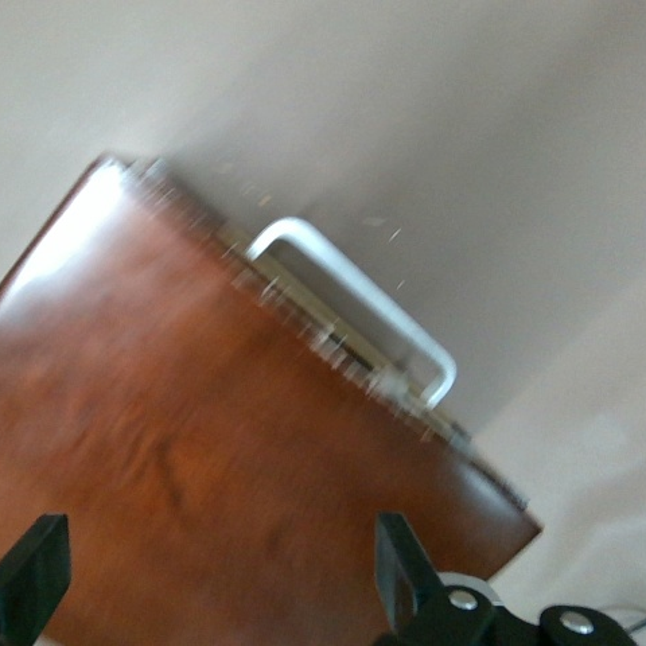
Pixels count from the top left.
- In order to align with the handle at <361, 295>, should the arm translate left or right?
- Right, judging by the image.
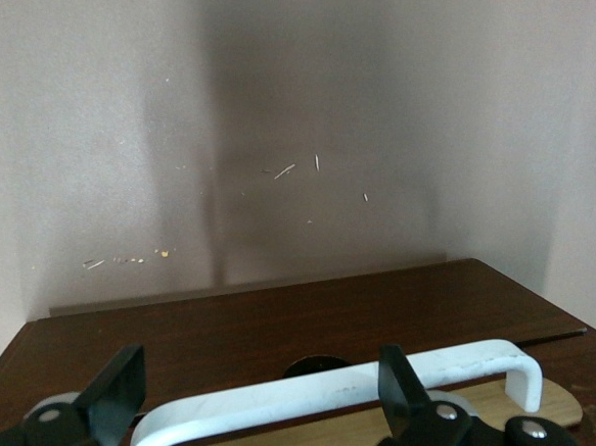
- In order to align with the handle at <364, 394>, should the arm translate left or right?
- Right, judging by the image.
